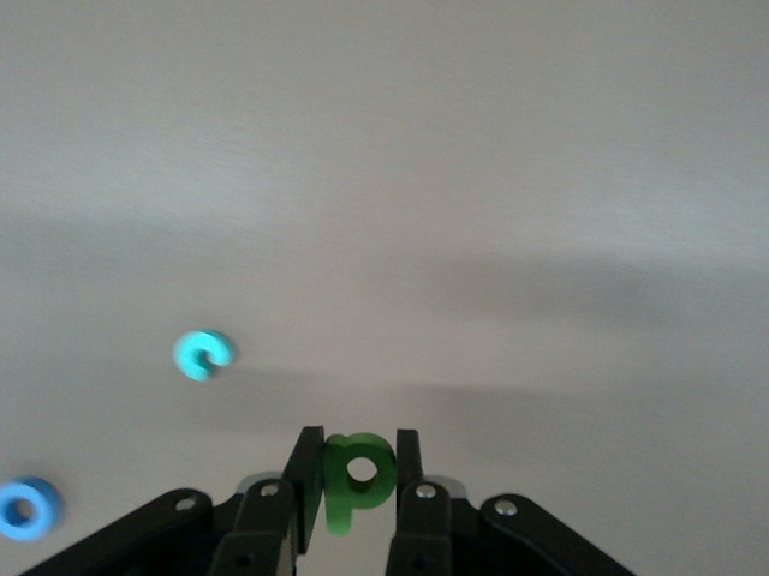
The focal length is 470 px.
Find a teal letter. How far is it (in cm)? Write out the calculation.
Location: (204, 355)
Endpoints: (178, 368), (225, 336)
Size in pixels = √((225 - 178)² + (368 - 336)²) = 57 px
Physical size ≈ 2.8 cm
Distance from the camera = focal length × physical size / size in pixels = 470 × 2.8 / 57 = 23.1 cm
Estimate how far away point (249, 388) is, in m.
0.24
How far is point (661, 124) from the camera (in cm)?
21.6
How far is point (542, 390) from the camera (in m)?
0.23
